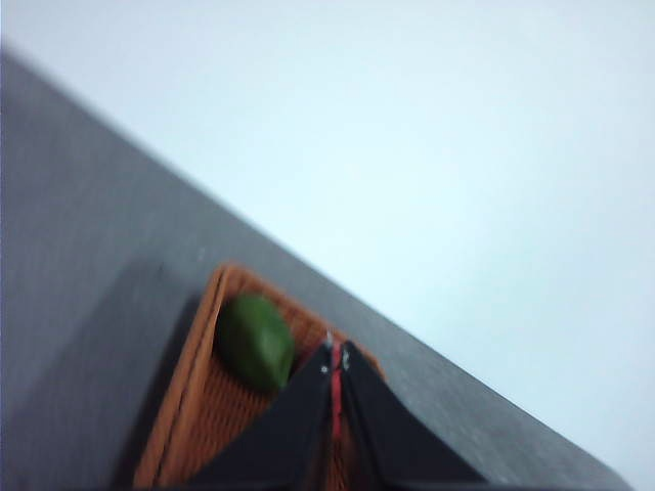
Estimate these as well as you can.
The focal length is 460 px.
[request] Depth estimate for the green fruit at (255, 341), please. (Unit: cm)
[reply] 36.6 centimeters
[request] How far from the camera would you say the spot at pixel (357, 332) is? (Unit: cm)
[reply] 68.0 centimeters
[request] Is the spot at pixel (257, 313) nearer to the point the photo was taken from than the spot at pixel (198, 222)? Answer yes or no.
[reply] yes
[request] Camera distance of the spot at pixel (67, 232)? (Unit: cm)
[reply] 39.6 centimeters
[request] How far does the green fruit at (255, 341) sit from the spot at pixel (334, 141)? (Unit: cm)
[reply] 42.0 centimeters
[request] What's the z-distance of the spot at pixel (334, 141) from the camera? (Unit: cm)
[reply] 71.0 centimeters
[request] checking depth order, the spot at pixel (223, 361) or the spot at pixel (268, 418) nearer the camera?
[reply] the spot at pixel (268, 418)
[request] Straight-line distance, the spot at pixel (198, 222) to the spot at pixel (257, 313)? (Unit: cm)
[reply] 26.4 centimeters
